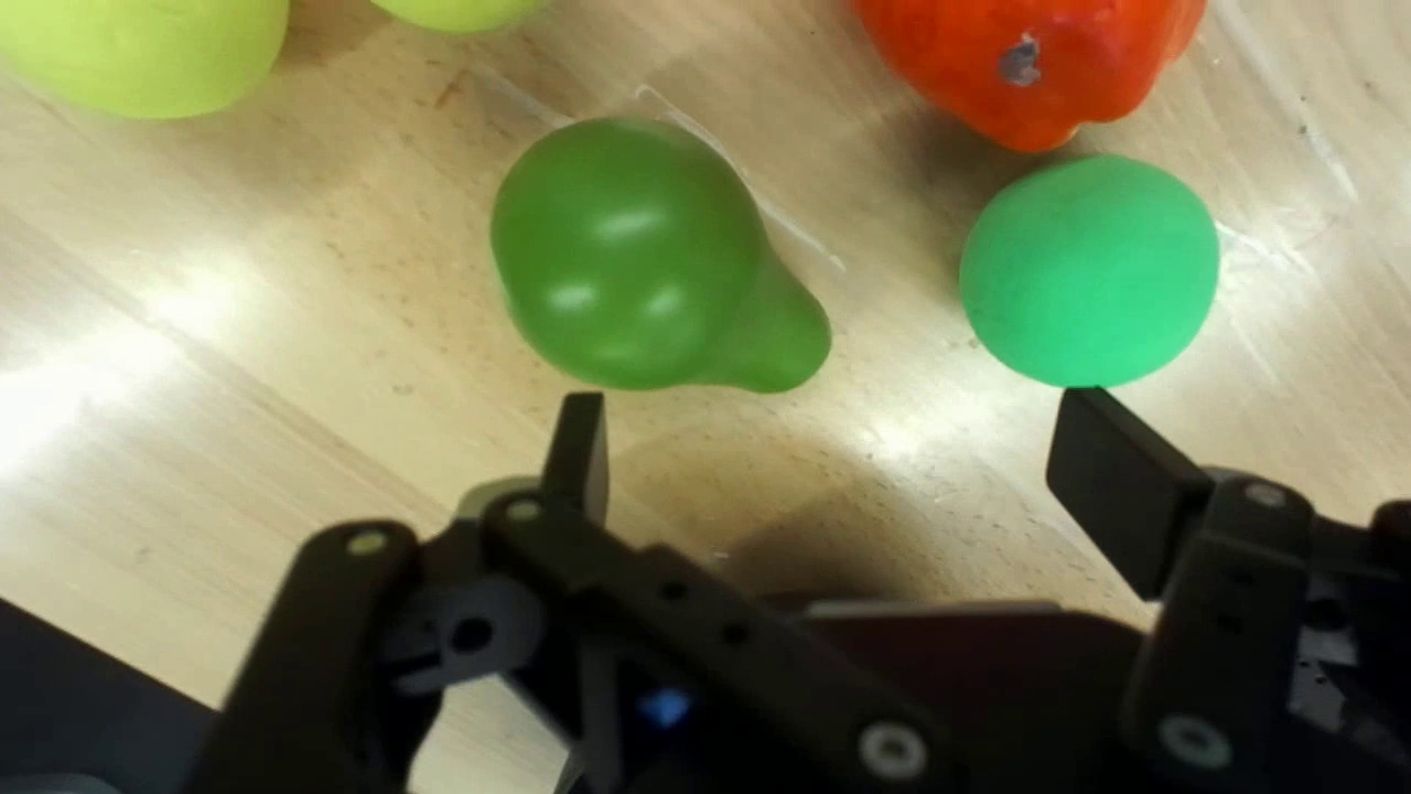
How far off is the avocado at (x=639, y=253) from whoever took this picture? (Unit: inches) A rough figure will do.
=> 7 inches
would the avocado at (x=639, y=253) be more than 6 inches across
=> Nope
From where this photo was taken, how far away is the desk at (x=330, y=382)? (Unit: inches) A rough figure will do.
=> 10 inches
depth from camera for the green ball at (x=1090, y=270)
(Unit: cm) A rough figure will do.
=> 19 centimetres
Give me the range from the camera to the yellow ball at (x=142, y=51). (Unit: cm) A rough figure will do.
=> 17 centimetres
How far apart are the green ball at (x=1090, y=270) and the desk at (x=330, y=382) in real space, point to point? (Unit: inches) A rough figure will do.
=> 8 inches
